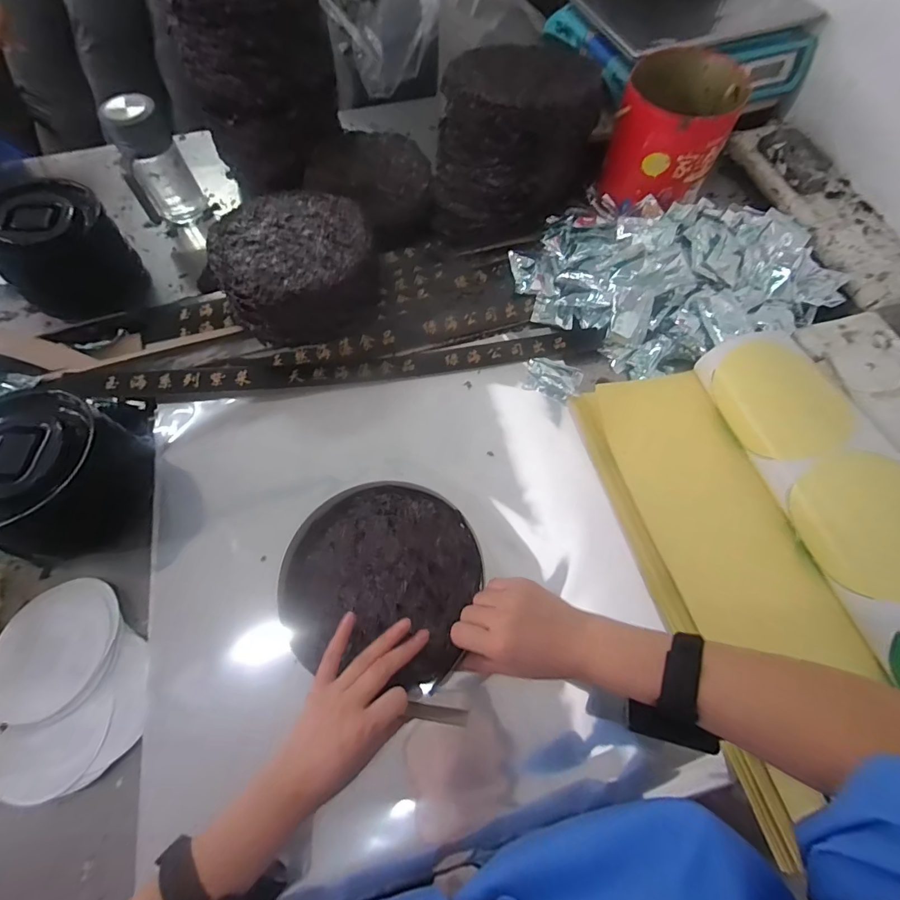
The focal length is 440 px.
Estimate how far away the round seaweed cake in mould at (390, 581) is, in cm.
45.2
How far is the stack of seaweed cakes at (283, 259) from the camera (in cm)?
60.2
